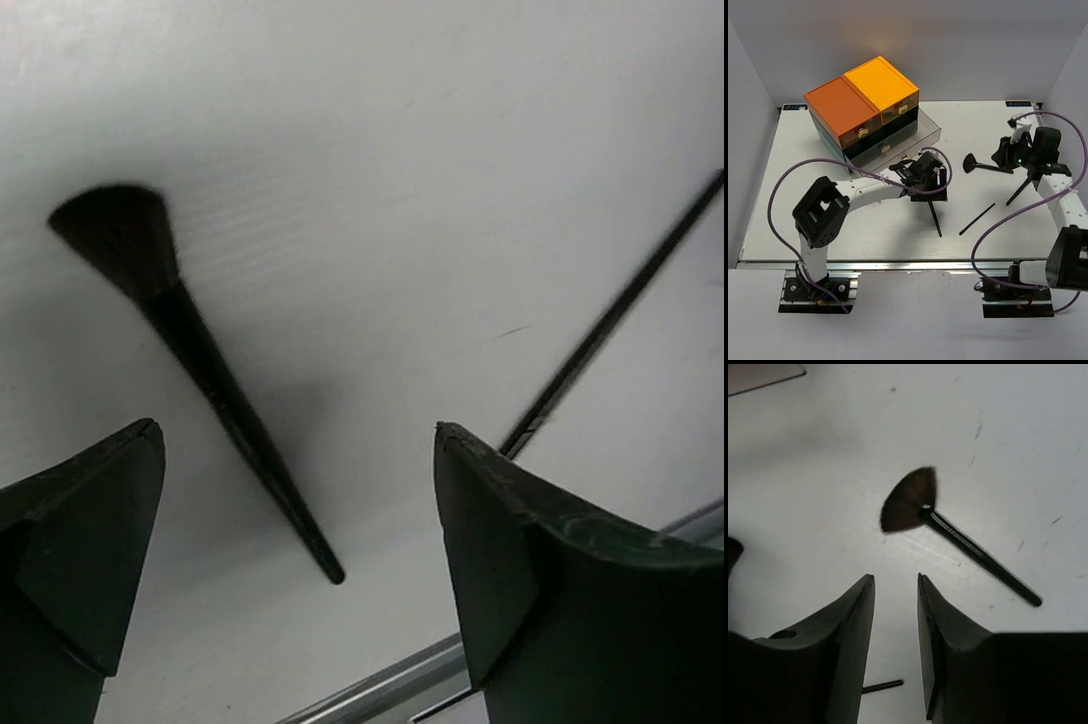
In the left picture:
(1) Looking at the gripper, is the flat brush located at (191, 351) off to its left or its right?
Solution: Left
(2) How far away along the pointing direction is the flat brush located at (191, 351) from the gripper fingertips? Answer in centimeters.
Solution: About 3.9 centimeters
